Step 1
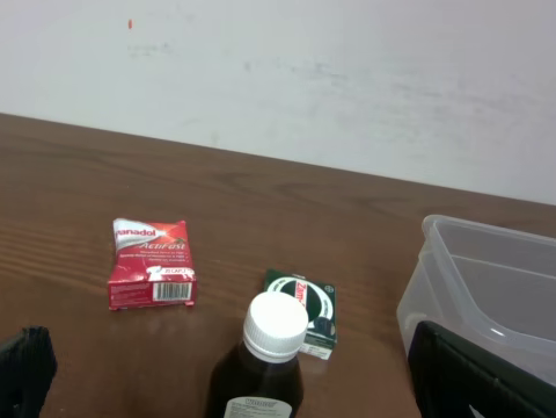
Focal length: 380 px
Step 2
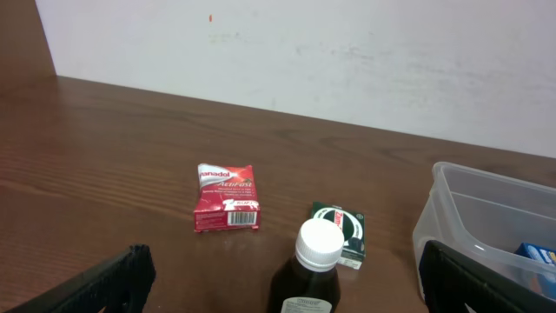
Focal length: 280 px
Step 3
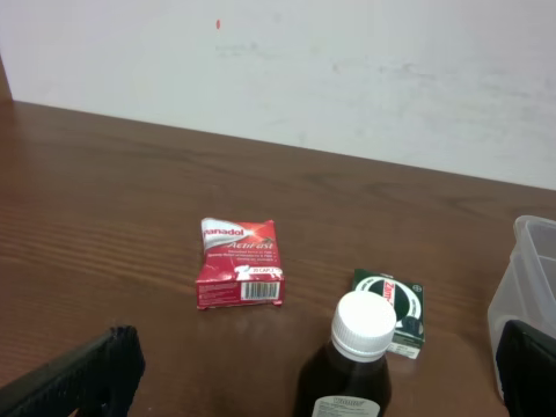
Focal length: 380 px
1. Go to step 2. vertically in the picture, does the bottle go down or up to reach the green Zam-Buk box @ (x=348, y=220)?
up
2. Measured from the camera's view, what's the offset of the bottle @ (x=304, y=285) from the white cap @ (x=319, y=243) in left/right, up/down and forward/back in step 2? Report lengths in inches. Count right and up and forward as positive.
[-0.3, -1.2, +0.4]
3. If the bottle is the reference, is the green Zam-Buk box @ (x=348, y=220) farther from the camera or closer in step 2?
farther
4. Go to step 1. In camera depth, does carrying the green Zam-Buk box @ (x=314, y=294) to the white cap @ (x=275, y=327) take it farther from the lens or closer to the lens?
closer
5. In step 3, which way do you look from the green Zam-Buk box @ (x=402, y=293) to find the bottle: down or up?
down
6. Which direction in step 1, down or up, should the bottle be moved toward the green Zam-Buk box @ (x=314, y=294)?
up
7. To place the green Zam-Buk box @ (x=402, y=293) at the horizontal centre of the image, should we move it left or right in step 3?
left
